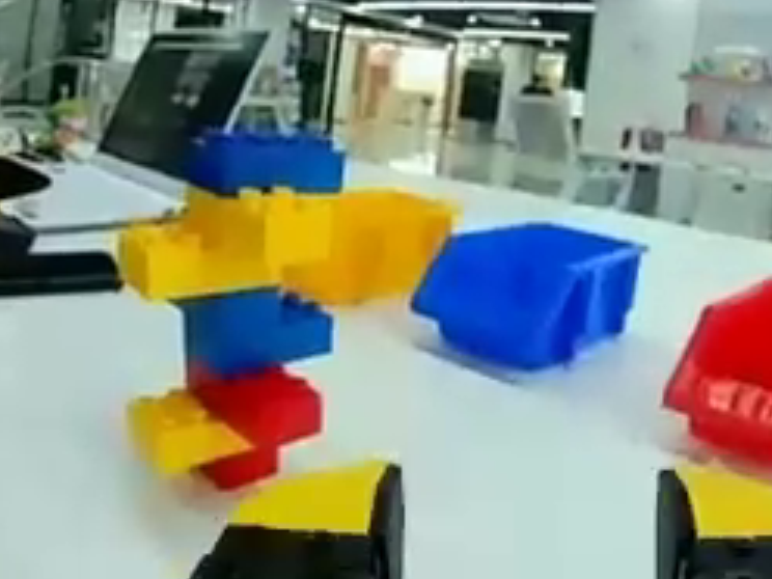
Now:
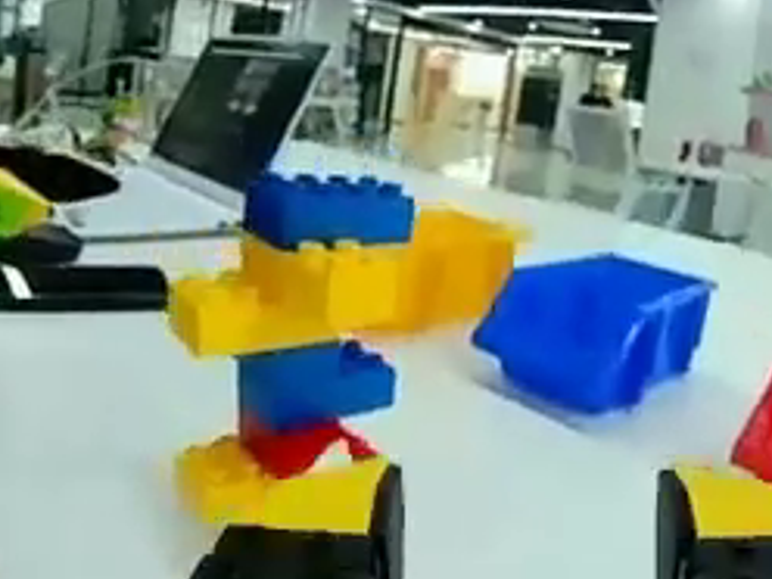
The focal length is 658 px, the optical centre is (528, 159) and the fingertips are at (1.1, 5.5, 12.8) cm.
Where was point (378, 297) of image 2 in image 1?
[312, 241]
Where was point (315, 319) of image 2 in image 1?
[254, 261]
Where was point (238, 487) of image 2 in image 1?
[188, 430]
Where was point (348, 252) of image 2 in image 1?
[284, 197]
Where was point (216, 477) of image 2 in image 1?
[167, 423]
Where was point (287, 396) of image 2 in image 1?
[232, 344]
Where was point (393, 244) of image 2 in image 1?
[326, 193]
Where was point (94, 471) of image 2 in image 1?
[56, 436]
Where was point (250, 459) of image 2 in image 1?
[198, 405]
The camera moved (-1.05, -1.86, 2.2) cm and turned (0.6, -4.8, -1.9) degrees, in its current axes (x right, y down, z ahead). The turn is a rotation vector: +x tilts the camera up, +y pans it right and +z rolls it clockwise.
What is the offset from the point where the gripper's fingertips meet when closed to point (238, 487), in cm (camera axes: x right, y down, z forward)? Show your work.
In image 1: (188, 430)
Lens distortion: too large to triangulate
Estimated depth ≈ 22.2 cm
Right of the camera ≈ -11.7 cm
Down from the camera ≈ 13.2 cm
Offset = (right, down, depth) - fingertips = (-11.7, 13.2, 22.2) - (1.1, 5.5, 12.8) = (-12.8, 7.7, 9.4) cm
Would closing now pinch that exact spot? no
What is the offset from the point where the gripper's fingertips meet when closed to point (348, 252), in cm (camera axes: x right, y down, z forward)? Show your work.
In image 1: (284, 197)
Lens distortion: small
Corrected for the turn = (284, 197) rotated by (-0.6, 4.8, 1.9) degrees = (344, 196)
Parallax in y = 196 - 252 = -56 px
Pixels from centre = 196 - 159 = 37 px
Depth = (focal length × move down - pixels from centre × move ahead) / parallax = (658 × (-1.86) - 37 × 2.2) / (-56) = (-1223.88 - 81.4) / (-56) = -1305.28 / (-56) = 23.3 cm
Right of the camera ≈ -6.6 cm
Down from the camera ≈ 3.4 cm
Offset = (right, down, depth) - fingertips = (-6.6, 3.4, 23.3) - (1.1, 5.5, 12.8) = (-7.7, -2.1, 10.5) cm
Would closing now pinch that exact spot? no
